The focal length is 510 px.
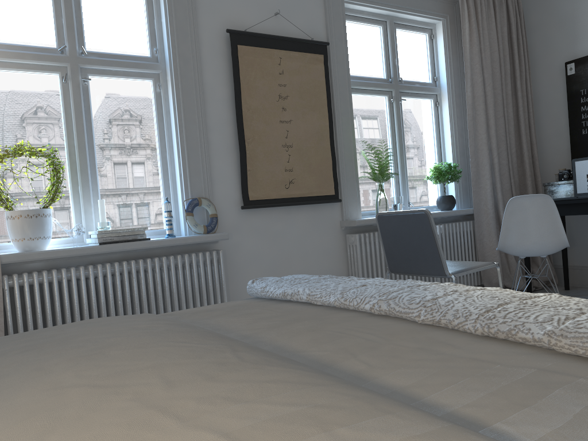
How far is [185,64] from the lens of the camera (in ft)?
10.1

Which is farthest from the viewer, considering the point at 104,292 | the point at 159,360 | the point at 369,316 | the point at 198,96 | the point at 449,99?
the point at 449,99

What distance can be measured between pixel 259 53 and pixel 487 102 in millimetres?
2018

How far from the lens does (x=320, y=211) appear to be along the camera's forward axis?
3.59 metres

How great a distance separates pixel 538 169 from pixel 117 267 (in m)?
3.62

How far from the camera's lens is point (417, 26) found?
427 cm

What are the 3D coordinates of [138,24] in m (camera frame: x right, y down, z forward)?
(-0.94, -1.23, 3.07)

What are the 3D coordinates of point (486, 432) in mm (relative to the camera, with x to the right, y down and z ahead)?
(229, 241, 606)

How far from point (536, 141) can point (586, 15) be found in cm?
106

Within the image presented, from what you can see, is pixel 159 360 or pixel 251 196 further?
pixel 251 196

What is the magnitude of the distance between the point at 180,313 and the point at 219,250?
1.46m

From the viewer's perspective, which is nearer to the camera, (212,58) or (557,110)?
(212,58)

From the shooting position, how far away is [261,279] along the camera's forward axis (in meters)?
1.82

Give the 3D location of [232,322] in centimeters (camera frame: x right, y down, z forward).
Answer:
(-16, 24, 132)

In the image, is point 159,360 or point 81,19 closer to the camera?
point 159,360

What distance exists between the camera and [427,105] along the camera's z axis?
4.35 m

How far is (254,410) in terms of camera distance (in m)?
0.59

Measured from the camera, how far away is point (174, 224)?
10.2ft

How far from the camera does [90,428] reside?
22.4 inches

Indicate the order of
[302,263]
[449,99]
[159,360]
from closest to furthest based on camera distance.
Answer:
1. [159,360]
2. [302,263]
3. [449,99]

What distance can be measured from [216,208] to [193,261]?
1.34 feet

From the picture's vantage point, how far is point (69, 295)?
272 centimetres

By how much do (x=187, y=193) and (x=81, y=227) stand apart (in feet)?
2.04
